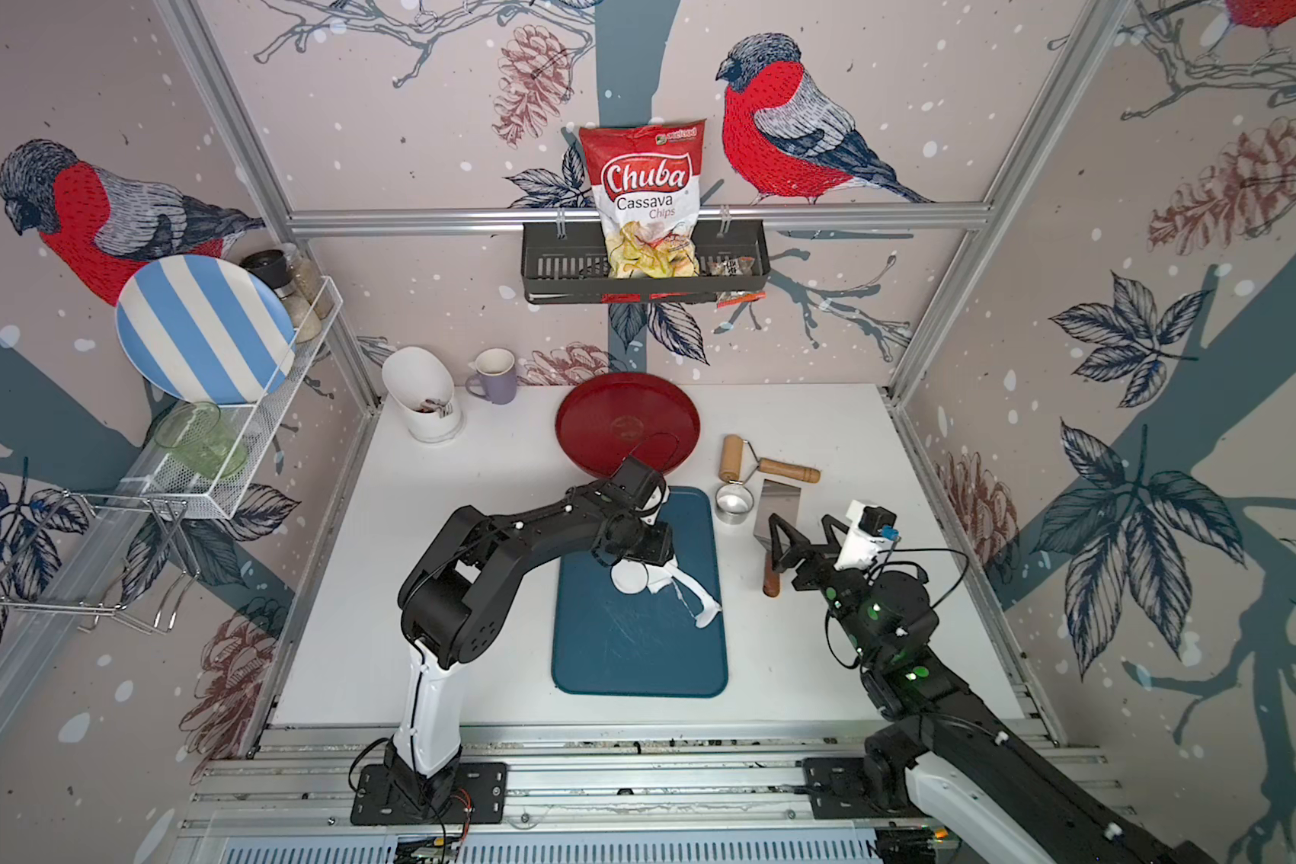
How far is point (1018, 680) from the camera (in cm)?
87.6
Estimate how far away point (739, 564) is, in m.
0.965
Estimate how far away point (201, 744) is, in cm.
77.0
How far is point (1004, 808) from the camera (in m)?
0.514
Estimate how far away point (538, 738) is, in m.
0.816
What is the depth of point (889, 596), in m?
0.602
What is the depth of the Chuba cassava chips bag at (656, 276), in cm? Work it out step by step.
Endpoints: (612, 278), (700, 273)
True size ≈ 14.3 cm
Size in pixels = √((700 - 612)² + (278 - 273)²) = 88 px
Focal length ≈ 550 px
Depth = focal length × true size / size in pixels = 550 × 14.3 / 88 = 89.4 cm
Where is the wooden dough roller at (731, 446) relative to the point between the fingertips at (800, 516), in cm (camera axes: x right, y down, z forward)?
-2.7, -9.7, 31.9
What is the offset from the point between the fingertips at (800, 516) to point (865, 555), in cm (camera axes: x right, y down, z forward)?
4.3, 3.3, -10.6
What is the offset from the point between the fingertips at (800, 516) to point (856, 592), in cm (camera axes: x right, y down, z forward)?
3.0, 7.8, -11.2
